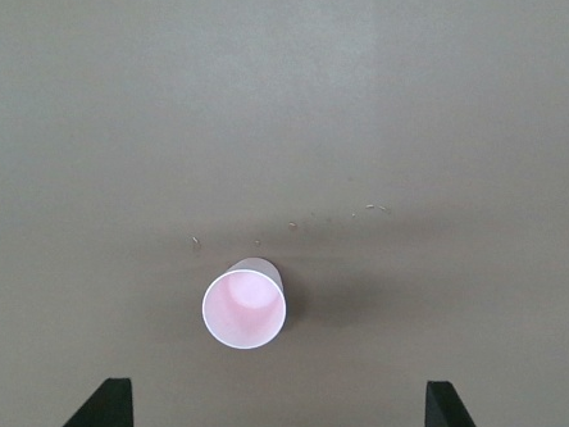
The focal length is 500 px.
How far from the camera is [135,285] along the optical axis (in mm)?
547

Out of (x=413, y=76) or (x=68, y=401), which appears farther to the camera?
(x=68, y=401)

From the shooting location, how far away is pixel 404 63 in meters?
0.487

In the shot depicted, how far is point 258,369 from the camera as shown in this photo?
0.559 meters

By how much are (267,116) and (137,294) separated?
0.238 metres

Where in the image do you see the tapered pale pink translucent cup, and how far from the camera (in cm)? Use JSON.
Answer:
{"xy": [244, 305], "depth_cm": 53.5}

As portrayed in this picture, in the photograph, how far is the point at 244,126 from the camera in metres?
0.508

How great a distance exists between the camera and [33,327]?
56.3cm

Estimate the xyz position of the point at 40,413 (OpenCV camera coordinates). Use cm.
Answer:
(-27.7, 22.8, 58.3)

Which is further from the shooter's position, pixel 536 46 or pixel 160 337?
pixel 160 337

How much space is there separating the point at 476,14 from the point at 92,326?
1.701 ft

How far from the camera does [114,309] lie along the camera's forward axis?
55.4cm

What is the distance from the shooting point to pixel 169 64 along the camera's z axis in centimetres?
50.0

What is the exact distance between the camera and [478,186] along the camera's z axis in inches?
19.94

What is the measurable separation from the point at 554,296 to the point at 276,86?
374 millimetres

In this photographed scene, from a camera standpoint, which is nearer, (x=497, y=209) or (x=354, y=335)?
(x=497, y=209)

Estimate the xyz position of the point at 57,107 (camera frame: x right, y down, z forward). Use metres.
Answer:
(-0.231, -0.109, 0.515)

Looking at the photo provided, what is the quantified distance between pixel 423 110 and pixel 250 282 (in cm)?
25.3
